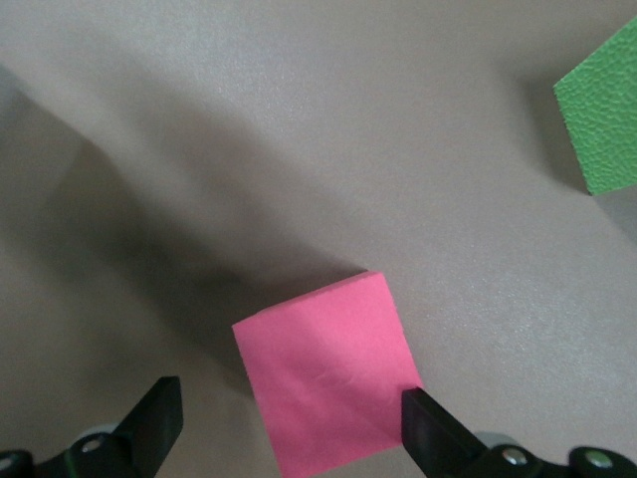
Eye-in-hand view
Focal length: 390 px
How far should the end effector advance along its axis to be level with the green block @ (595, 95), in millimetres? 18
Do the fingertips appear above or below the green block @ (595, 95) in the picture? below
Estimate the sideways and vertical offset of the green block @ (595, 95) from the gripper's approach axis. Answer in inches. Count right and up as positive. (5, 5)
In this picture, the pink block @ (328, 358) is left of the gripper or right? right
